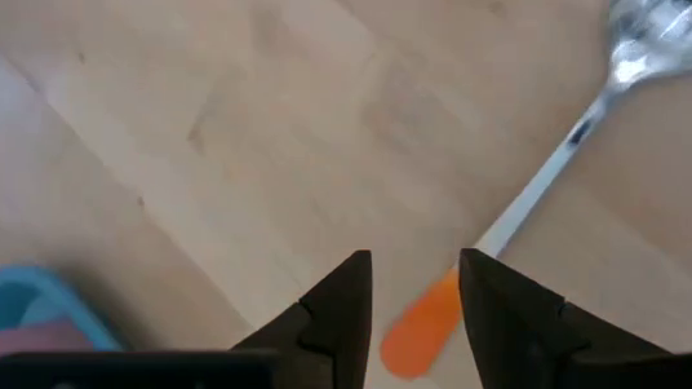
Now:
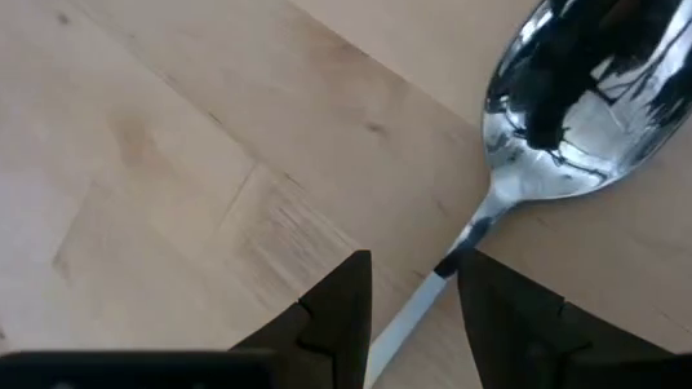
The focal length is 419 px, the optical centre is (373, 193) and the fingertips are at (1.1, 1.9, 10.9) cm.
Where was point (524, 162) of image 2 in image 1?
[652, 36]
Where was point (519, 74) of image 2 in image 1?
out of view
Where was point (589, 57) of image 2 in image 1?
out of view
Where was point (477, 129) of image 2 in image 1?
[602, 13]
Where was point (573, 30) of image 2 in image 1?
out of view
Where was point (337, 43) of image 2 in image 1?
out of view
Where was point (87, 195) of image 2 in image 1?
[221, 77]
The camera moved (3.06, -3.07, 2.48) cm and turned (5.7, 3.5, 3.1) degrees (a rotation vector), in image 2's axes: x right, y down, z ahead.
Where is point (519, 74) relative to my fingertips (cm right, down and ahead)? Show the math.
In image 1: out of view, so can't triangulate
Depth by eye ≈ 9.8 cm
Right of the camera = (x − centre x) × depth / focal length = (519 − 373) × 9.8 / 419 = 3.4 cm
Down from the camera = (y − centre y) × depth / focal length = (74 − 193) × 9.8 / 419 = -2.8 cm
Offset = (right, down, depth) − fingertips = (3.4, -2.8, 9.8) − (1.1, 1.9, 10.9) = (2.3, -4.7, -1.1) cm
Between the fingers? no
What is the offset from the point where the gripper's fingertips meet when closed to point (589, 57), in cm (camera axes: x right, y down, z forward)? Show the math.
In image 1: out of view, so can't triangulate
Depth by eye ≈ 9.1 cm
Right of the camera = (x − centre x) × depth / focal length = (589 − 373) × 9.1 / 419 = 4.7 cm
Down from the camera = (y − centre y) × depth / focal length = (57 − 193) × 9.1 / 419 = -3.0 cm
Offset = (right, down, depth) − fingertips = (4.7, -3.0, 9.1) − (1.1, 1.9, 10.9) = (3.6, -4.9, -1.8) cm
Between the fingers? no
